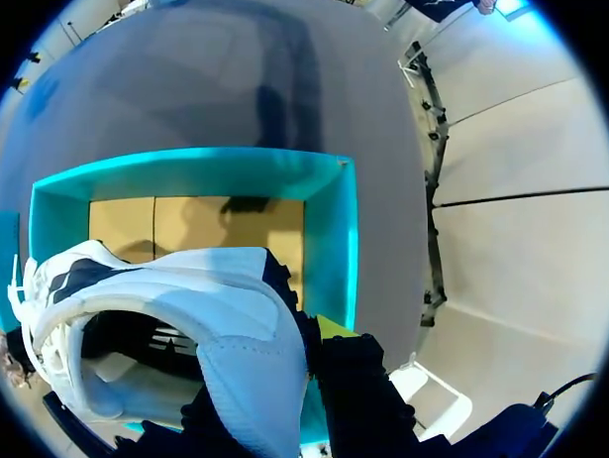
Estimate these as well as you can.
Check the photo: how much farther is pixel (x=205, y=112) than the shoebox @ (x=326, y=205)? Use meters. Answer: Approximately 0.058 metres.
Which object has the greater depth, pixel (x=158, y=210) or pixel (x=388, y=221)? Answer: Pixel (x=388, y=221), by depth.
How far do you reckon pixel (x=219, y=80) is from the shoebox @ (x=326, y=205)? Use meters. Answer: About 0.283 metres, straight-line.
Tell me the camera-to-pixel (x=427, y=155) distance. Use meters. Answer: I'd estimate 1.343 metres.
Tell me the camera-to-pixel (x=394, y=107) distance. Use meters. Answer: About 0.340 metres.
